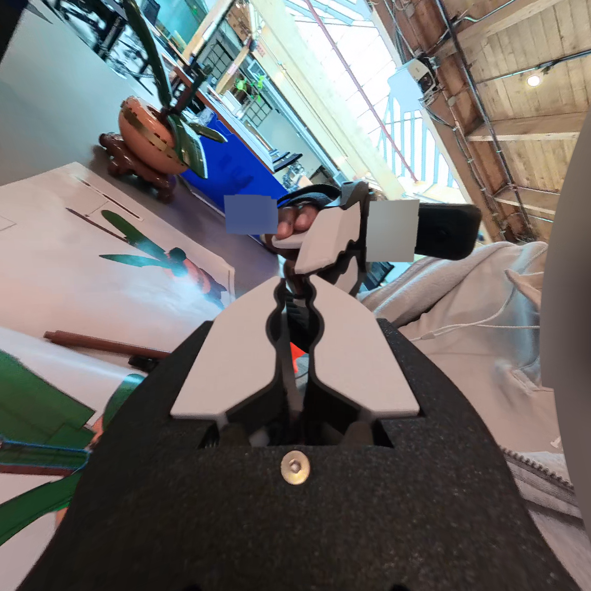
1. How far into the scene is the spot at pixel (290, 449), counting from the camera?
a. 2.1 inches
b. 4.2 inches
a.
2. Estimate how far from the lens the loose brown rod at (105, 343) is.
a. 2.1 inches
b. 3.3 inches
c. 1.4 inches
d. 5.1 inches
d.
3. What's the range from the camera to the spot at pixel (182, 184)?
a. 10.8 inches
b. 16.1 inches
b.
